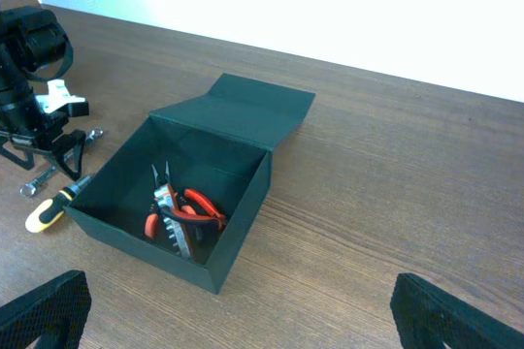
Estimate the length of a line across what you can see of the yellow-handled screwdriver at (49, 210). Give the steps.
Actual size ≈ 11.1 cm
Opposite edges: (29, 231), (85, 175)
Size in pixels = √((85 - 29)² + (231 - 175)²) = 79 px
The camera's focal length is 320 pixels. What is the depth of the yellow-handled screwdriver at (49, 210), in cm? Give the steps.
Depth = focal length · actual size / size in pixels = 320 · 11.1 / 79 = 45.0 cm
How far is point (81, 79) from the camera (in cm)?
69.0
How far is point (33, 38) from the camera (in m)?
0.389
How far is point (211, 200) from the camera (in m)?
0.470
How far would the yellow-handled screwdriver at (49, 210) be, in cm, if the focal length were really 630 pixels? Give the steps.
Depth = focal length · actual size / size in pixels = 630 · 11.1 / 79 = 88.5 cm
